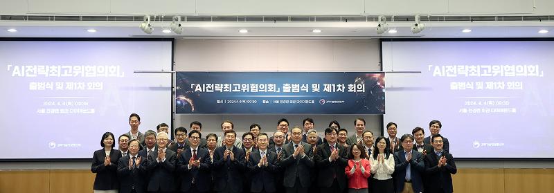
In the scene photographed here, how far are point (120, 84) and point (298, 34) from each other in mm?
2817

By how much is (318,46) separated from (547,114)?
12.0ft

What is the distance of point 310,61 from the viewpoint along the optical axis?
8.61 m

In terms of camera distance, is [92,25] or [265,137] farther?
[92,25]

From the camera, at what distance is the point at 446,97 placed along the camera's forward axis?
8492 mm

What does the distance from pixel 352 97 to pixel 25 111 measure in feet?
16.3

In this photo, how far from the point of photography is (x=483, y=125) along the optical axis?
8.45 metres

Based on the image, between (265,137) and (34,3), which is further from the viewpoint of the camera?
(34,3)

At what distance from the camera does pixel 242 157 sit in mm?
6191

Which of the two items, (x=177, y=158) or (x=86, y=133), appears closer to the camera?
(x=177, y=158)

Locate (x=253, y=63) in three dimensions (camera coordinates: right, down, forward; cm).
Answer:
(-37, -52, 862)

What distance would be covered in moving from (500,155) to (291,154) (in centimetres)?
399

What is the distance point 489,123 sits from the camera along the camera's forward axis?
845 cm

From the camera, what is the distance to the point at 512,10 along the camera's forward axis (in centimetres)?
767

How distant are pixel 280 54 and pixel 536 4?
3.73 meters

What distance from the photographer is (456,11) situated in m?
7.62

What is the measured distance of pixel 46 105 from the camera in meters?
8.38

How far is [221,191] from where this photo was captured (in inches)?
245

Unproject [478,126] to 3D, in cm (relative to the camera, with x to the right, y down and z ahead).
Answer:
(309, 46, 845)

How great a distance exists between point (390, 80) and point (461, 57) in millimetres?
1143

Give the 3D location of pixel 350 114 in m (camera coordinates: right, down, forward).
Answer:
(1.14, 0.28, 8.53)
